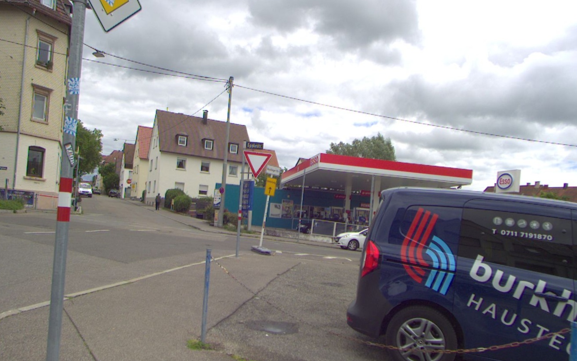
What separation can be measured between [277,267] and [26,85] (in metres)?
23.9

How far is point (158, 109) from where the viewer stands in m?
56.8

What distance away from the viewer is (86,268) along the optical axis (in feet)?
25.2

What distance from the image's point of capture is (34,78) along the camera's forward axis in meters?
26.8

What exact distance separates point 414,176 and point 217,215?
45.2ft

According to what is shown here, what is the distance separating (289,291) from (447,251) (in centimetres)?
375

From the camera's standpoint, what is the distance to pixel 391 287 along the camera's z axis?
420 cm

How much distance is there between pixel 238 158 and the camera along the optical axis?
2218 inches

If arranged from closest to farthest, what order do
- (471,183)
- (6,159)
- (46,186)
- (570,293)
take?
(570,293), (6,159), (46,186), (471,183)

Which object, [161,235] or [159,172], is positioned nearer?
[161,235]

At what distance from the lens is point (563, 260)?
393 cm

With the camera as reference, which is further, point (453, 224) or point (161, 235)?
point (161, 235)

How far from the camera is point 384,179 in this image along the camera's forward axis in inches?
1276

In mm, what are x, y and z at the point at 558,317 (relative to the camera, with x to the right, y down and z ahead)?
(2320, 1137, 3742)

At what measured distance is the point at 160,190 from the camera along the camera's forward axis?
51.8 m

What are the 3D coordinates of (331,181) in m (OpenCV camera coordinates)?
(3.76, 0.15, 38.05)

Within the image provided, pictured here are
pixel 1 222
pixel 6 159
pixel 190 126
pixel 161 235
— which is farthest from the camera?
pixel 190 126

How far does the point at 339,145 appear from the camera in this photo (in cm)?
5683

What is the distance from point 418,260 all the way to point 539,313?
3.53ft

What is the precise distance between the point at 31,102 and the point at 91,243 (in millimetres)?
19829

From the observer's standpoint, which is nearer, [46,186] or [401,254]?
[401,254]

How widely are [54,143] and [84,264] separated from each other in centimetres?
2334

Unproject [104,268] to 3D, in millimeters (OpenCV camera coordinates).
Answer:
(-3505, 1608, 7966)
